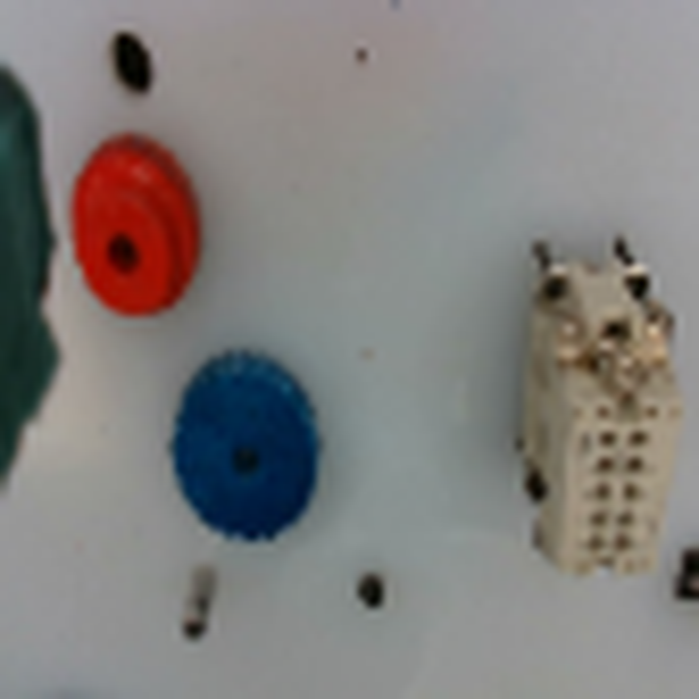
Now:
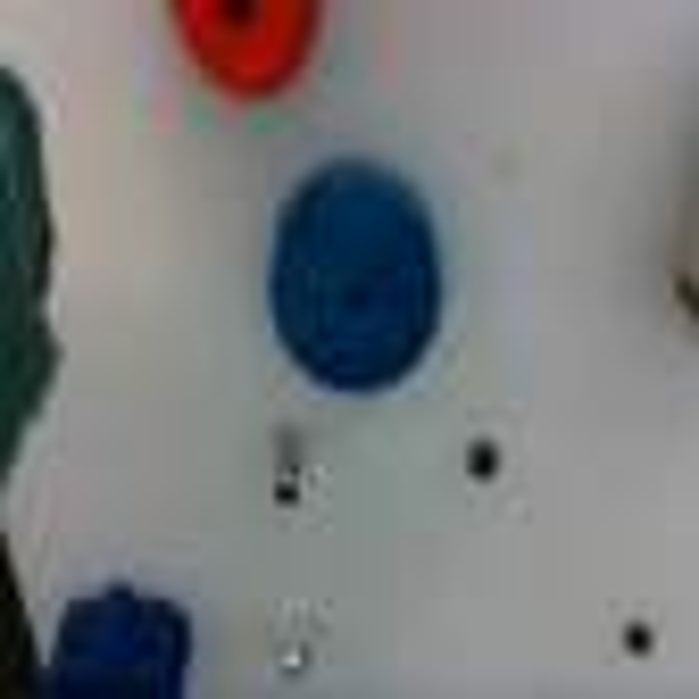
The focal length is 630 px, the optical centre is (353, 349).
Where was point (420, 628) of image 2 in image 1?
[525, 562]
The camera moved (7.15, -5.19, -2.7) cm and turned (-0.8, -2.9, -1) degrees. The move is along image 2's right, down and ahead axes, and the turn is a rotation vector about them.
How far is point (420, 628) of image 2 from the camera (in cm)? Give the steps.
Same point in image 1: (525, 562)
Lens distortion: too large to triangulate
Depth by eye ≈ 36.0 cm
